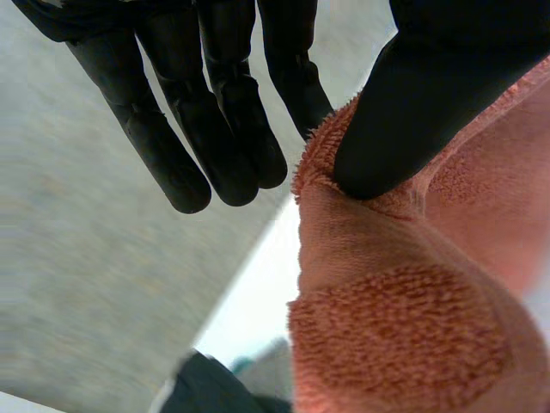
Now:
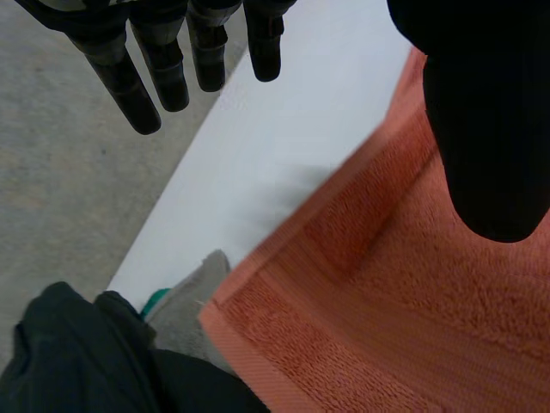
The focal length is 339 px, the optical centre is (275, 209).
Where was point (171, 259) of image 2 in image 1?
[243, 336]
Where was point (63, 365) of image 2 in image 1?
[215, 396]
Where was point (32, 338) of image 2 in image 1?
[190, 381]
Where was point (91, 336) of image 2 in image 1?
[226, 383]
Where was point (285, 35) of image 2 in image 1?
hidden
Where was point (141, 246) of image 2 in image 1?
[216, 323]
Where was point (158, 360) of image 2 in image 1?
[258, 399]
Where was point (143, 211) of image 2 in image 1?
[217, 297]
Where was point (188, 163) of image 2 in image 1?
[252, 266]
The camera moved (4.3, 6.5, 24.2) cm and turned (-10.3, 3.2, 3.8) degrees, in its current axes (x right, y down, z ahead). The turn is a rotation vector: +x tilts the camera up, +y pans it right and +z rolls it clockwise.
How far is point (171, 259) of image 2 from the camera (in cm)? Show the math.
In image 1: (243, 336)
Lens distortion: small
Corrected for the turn = (243, 336) rotated by (10.3, -3.2, -3.8) degrees = (232, 273)
Disparity in x = 232 − 171 = 61 px
Pixels from centre = 232 − 275 = -43 px
Depth = (focal length × move right − pixels from centre × move ahead) / disparity = (339 × 4.3 − (-43) × 24.2) / 61 = (1457.7 − (-1040.6)) / 61 = 2498.3 / 61 = 41.0 cm
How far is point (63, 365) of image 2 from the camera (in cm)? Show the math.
In image 1: (215, 396)
Lens distortion: small
Corrected for the turn = (215, 396) rotated by (10.3, -3.2, -3.8) degrees = (211, 328)
Disparity in x = 211 − 63 = 148 px
Pixels from centre = 211 − 275 = -64 px
Depth = (focal length × move right − pixels from centre × move ahead) / disparity = (339 × 4.3 − (-64) × 24.2) / 148 = (1457.7 − (-1548.8)) / 148 = 3006.5 / 148 = 20.3 cm
